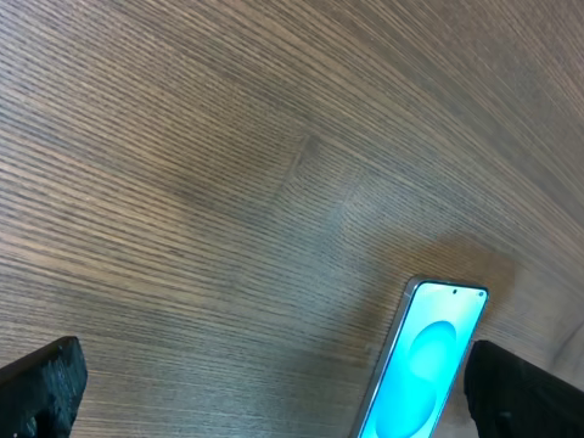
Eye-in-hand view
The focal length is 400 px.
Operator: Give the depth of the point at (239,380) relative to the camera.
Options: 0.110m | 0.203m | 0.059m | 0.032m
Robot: 0.203m
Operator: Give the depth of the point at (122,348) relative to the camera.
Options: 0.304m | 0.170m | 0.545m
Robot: 0.170m
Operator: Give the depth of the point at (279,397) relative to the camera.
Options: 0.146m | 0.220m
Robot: 0.220m
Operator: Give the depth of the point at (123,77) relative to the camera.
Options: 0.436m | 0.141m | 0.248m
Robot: 0.141m
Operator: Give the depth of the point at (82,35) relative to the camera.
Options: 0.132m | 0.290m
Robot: 0.132m
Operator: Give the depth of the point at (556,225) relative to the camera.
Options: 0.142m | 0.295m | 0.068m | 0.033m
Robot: 0.295m
